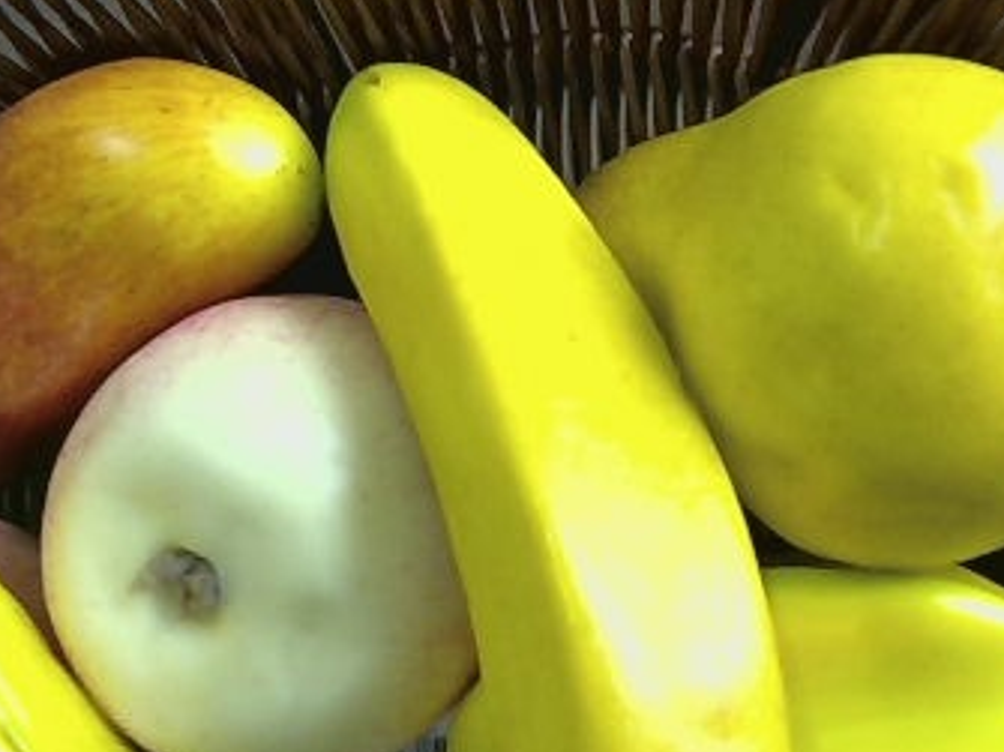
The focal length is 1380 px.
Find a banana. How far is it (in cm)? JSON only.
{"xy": [621, 750], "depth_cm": 17.3}
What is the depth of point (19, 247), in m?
0.246
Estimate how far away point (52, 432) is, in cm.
25.4
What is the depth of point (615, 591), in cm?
18.0
